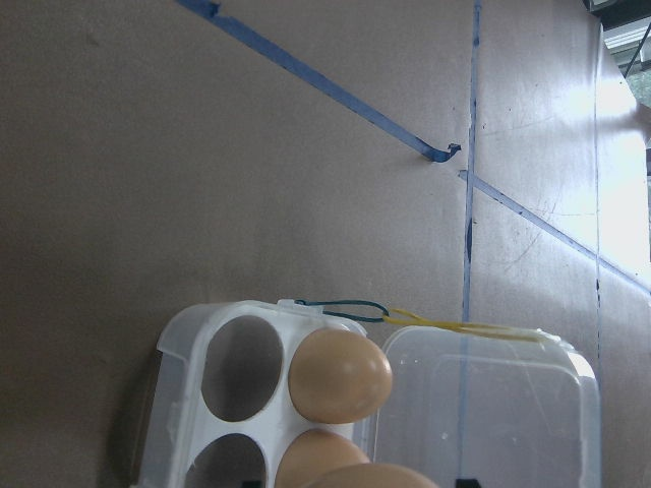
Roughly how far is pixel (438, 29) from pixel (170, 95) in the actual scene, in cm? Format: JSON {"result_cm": 26.6}
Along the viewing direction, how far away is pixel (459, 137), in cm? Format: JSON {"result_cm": 40.1}
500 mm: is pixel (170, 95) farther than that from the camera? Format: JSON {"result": false}
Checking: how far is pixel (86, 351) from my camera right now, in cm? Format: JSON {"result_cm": 17.4}
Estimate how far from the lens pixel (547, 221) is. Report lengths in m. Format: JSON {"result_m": 0.549}
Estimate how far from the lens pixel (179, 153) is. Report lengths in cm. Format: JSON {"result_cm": 20.8}
